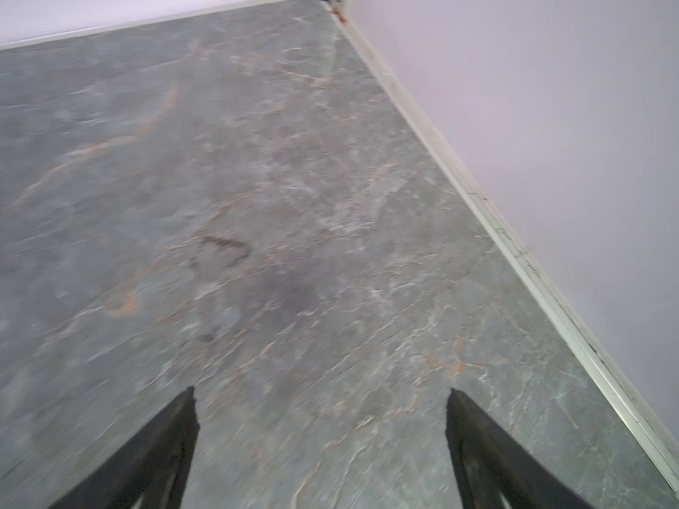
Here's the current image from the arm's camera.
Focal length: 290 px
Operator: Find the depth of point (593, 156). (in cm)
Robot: 22.0 cm.
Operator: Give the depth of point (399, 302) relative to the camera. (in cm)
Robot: Close to 24.2 cm.
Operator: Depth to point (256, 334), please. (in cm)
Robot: That's 21.3 cm.
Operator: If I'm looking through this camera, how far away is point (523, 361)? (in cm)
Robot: I'd say 24.2 cm.
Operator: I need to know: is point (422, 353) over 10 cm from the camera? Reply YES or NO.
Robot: YES
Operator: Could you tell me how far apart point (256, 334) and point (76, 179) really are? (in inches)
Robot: Around 8.1 in.
